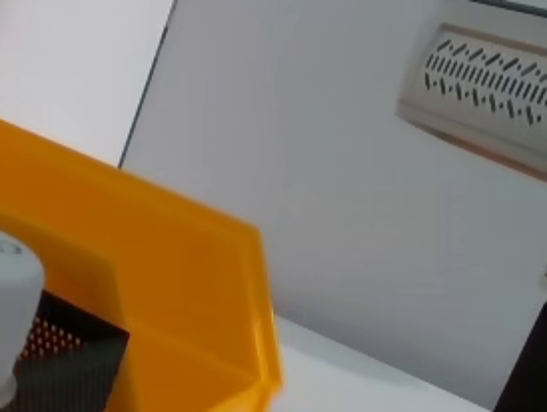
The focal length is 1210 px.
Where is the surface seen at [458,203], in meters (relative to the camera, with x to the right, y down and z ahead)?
(0.132, -0.002, 0.863)

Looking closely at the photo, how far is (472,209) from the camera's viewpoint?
86.0cm

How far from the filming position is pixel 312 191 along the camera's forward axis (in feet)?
2.927

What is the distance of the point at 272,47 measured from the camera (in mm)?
895

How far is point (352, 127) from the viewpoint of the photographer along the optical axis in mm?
880

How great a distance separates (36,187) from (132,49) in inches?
13.32

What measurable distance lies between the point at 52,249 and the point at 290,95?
0.499 metres

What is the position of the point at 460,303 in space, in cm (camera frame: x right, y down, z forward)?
(13.3, 6.9, 86.7)

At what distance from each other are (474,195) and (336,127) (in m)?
0.112

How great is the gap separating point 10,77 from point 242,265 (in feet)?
0.923

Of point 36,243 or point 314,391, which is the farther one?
point 314,391

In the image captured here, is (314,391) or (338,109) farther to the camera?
(338,109)

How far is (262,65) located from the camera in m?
0.898

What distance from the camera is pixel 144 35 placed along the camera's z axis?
2.907 feet

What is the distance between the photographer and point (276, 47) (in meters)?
0.894

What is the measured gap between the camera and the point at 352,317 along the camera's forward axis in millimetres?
889

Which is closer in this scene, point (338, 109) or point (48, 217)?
point (48, 217)

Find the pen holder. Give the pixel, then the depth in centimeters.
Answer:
[70, 407], 36.4 centimeters
